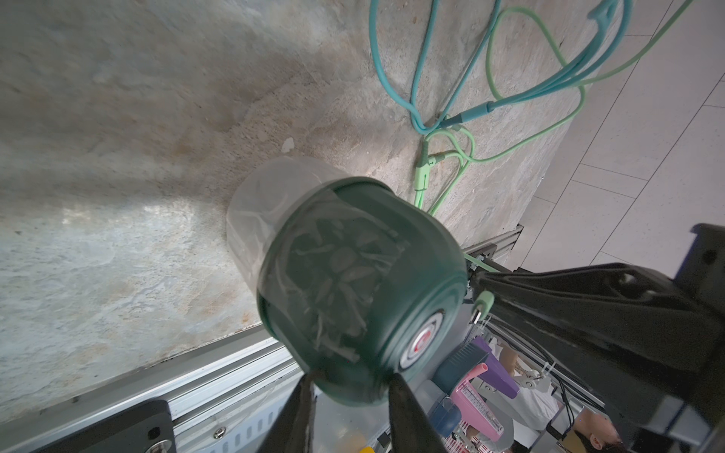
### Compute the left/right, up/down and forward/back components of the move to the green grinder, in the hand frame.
0.7 cm right; 4.0 cm up; 0.2 cm forward

